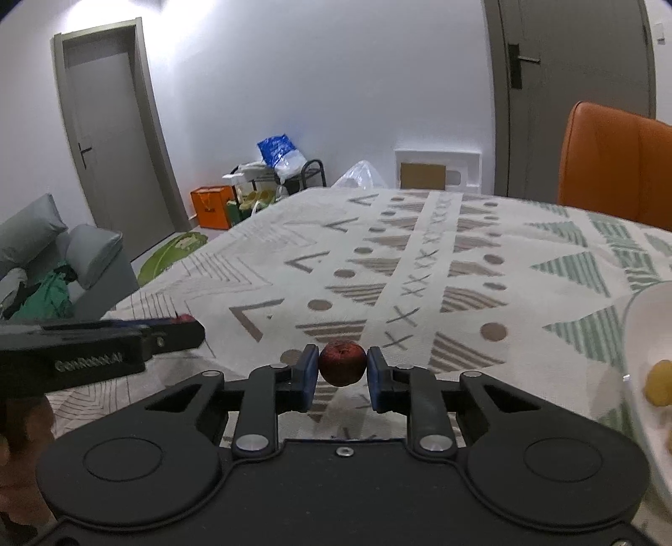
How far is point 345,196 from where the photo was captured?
18.00 inches

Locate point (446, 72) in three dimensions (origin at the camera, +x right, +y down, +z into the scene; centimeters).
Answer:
(49.4, -99.6, 122.9)

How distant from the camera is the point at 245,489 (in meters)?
0.04

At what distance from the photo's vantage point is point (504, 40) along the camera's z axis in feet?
3.27

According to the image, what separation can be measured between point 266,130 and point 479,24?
1450mm

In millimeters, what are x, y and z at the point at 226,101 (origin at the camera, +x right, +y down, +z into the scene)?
(-842, -1247, 1857)

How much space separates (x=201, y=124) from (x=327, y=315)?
8.107 feet

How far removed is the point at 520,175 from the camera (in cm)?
133.7

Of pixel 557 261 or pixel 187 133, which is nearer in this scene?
pixel 557 261

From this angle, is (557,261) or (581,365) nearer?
(581,365)

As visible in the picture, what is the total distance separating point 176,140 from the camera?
7.207ft

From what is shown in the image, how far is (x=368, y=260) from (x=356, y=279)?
3.5 cm

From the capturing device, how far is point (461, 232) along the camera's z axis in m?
0.31

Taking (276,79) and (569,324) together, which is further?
(276,79)

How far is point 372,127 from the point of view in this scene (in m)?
1.57

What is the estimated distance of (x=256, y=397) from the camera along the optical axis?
0.07m

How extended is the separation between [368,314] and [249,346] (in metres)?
0.09
